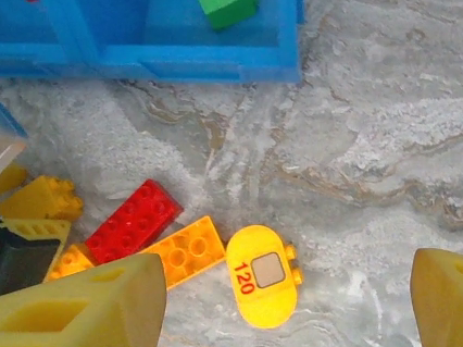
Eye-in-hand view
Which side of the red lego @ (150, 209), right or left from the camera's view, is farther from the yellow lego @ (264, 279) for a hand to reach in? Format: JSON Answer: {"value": "left"}
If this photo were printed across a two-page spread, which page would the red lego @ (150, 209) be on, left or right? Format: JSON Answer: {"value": "left"}
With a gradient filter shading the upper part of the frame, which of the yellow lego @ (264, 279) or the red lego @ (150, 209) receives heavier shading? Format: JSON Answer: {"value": "the red lego"}
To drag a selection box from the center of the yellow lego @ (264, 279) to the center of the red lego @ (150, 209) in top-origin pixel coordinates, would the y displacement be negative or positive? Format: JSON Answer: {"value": "negative"}
